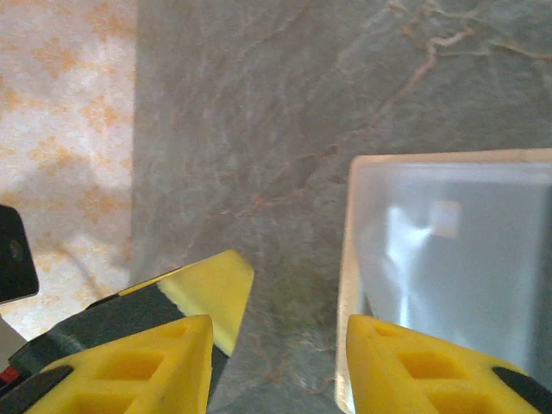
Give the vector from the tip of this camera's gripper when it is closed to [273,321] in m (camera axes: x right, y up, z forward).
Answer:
(-0.004, -0.031, 0.096)

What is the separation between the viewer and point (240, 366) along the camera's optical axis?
0.718 ft

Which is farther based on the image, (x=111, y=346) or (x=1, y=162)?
(x=1, y=162)

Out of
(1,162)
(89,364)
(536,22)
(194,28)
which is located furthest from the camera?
(1,162)

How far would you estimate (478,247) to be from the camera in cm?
9.3

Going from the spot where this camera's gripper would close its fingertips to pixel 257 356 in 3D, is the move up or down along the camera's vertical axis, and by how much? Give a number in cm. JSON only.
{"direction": "down", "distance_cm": 5.6}

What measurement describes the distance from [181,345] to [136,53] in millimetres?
502

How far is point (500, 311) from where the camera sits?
0.289 feet

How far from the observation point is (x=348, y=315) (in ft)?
0.433

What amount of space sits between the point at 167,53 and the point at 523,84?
0.347 m

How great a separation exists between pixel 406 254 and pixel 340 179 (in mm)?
50

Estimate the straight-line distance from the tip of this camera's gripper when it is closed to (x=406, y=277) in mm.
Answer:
46

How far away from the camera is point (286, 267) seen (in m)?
0.180

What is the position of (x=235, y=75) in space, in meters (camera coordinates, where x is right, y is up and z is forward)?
(-0.031, 0.089, 0.233)

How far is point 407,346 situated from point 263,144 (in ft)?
0.491

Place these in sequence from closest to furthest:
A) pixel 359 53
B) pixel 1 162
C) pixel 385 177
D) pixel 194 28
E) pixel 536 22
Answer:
pixel 536 22 < pixel 385 177 < pixel 359 53 < pixel 194 28 < pixel 1 162

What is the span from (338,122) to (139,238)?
1.187ft

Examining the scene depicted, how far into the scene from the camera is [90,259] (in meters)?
0.523

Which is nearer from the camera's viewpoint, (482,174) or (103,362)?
(103,362)

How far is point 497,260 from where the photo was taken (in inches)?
3.51

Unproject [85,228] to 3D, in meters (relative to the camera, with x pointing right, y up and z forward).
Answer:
(-0.300, -0.037, 0.518)

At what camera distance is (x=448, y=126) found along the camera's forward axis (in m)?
0.111

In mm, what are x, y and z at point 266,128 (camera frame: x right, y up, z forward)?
(-7, 45, 199)

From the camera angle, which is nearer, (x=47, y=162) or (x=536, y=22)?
(x=536, y=22)

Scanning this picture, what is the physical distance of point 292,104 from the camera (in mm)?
179

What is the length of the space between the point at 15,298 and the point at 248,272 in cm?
10.1

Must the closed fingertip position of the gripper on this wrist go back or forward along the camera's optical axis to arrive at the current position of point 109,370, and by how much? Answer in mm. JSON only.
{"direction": "back", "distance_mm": 26}
